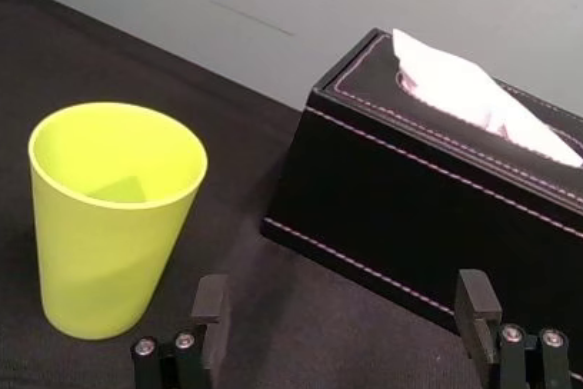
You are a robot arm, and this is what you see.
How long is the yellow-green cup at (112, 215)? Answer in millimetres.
94 millimetres

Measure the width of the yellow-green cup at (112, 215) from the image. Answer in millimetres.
55 millimetres

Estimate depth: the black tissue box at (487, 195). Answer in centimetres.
25.7 centimetres

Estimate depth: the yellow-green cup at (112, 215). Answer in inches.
7.3 inches

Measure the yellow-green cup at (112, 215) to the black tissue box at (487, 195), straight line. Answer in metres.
0.163 metres

